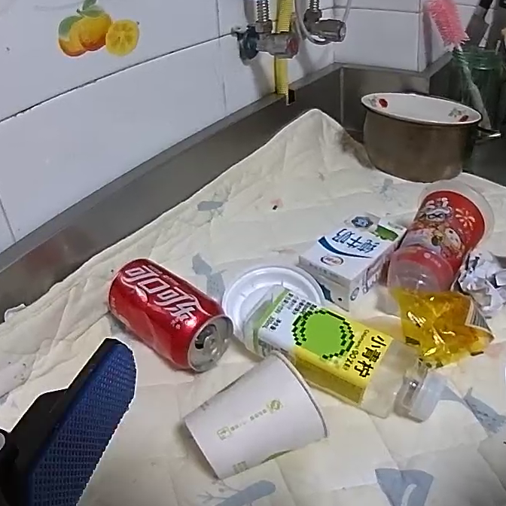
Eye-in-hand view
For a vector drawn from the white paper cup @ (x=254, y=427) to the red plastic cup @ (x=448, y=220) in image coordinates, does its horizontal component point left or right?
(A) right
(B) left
(A) right
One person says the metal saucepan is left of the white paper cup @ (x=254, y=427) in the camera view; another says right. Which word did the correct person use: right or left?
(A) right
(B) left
(A) right
